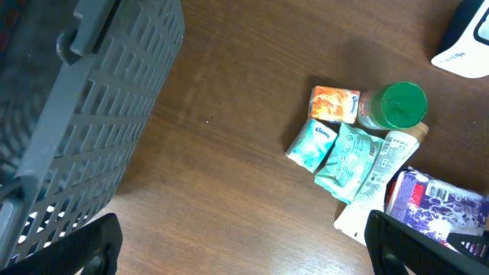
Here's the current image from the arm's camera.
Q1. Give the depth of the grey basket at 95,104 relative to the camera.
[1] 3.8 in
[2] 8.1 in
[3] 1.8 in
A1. 2

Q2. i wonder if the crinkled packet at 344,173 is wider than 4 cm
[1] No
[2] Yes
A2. 2

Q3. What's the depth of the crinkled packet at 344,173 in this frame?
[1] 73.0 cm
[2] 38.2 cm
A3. 2

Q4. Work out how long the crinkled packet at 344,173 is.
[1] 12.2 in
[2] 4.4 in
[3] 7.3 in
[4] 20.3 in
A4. 2

